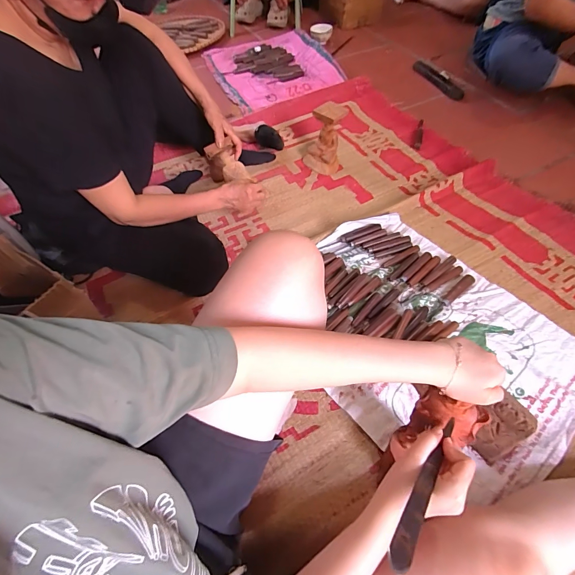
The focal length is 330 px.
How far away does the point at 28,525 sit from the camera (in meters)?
0.211

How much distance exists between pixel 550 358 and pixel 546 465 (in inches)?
8.58

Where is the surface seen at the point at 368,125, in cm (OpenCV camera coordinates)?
(29.7, -59.0, 119.7)

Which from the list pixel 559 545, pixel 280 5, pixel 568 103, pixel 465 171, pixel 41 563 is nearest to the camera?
pixel 41 563

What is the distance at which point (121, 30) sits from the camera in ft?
2.430

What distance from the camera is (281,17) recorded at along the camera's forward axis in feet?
5.653

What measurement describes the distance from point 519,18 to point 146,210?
1467 millimetres

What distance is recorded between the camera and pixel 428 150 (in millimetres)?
1093

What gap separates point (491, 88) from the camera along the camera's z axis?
1258 millimetres

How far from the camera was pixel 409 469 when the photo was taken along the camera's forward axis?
0.366m

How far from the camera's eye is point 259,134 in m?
1.074

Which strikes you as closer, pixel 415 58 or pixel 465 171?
pixel 465 171

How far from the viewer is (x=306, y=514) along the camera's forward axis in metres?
0.540

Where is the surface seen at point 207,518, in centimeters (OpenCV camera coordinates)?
(-8.9, 25.7, 36.5)

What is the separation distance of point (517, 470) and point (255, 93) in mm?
1483

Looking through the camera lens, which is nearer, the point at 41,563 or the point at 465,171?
the point at 41,563

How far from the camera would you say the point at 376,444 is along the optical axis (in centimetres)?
60.0

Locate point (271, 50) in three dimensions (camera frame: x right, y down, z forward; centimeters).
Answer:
(-7.3, -112.5, 155.9)

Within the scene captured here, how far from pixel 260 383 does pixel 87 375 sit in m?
0.146

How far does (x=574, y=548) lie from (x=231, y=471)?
0.466 m

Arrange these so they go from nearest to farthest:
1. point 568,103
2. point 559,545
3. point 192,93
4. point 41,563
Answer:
point 41,563 < point 559,545 < point 192,93 < point 568,103

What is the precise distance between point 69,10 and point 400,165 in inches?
35.36

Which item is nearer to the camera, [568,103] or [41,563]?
[41,563]
